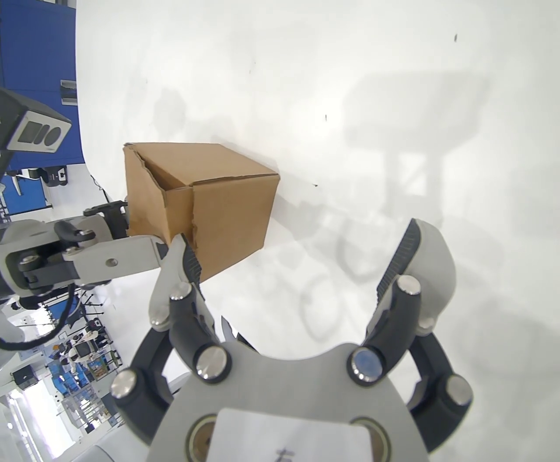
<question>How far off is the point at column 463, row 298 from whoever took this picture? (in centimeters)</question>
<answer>12 cm</answer>
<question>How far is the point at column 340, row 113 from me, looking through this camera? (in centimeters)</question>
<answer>13 cm</answer>
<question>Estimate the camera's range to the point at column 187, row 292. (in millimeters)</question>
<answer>80 mm</answer>
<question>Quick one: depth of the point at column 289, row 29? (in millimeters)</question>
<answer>137 mm</answer>
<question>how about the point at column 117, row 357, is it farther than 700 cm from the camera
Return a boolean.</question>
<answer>false</answer>
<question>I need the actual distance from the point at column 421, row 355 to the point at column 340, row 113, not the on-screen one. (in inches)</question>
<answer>5 in</answer>
